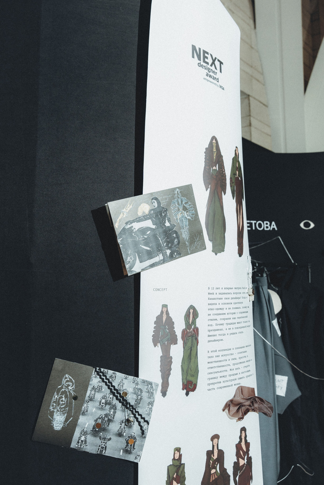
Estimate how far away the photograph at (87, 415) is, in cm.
116.1
